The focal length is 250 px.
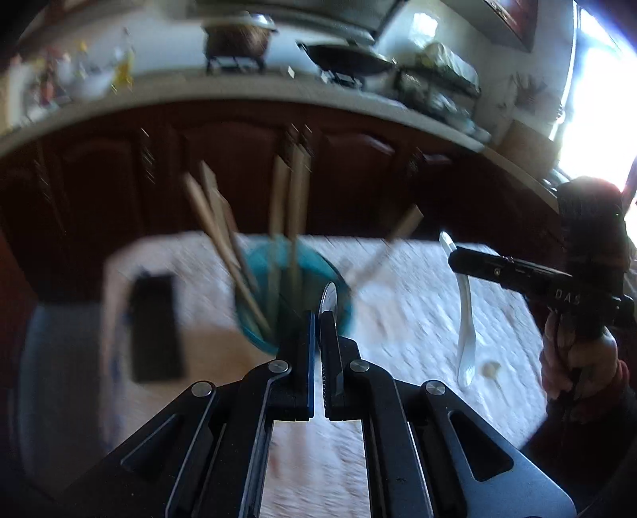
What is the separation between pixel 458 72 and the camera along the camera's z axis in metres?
0.836

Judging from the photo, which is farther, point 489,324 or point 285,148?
point 285,148

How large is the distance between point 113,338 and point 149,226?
1.600 ft

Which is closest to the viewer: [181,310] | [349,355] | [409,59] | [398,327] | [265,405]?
[265,405]

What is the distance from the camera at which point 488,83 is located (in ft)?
3.211

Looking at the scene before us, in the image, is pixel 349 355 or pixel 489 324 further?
pixel 489 324

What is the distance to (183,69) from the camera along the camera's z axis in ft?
2.261

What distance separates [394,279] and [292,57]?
106.7 centimetres

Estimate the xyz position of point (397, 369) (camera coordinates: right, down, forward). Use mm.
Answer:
(119, 157, 318)

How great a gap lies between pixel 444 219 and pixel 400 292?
832 mm

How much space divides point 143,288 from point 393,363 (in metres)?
0.379

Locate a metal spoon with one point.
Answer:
(329, 299)

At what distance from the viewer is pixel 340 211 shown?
84.3 cm

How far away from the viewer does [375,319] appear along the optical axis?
14.87 inches

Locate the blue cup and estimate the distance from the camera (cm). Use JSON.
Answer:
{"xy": [259, 259], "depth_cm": 24.9}

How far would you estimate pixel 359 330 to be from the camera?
357 millimetres

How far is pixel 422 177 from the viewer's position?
84.5 cm

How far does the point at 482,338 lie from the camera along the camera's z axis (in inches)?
15.07

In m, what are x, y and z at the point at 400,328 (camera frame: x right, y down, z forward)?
(0.139, 0.110, 0.375)
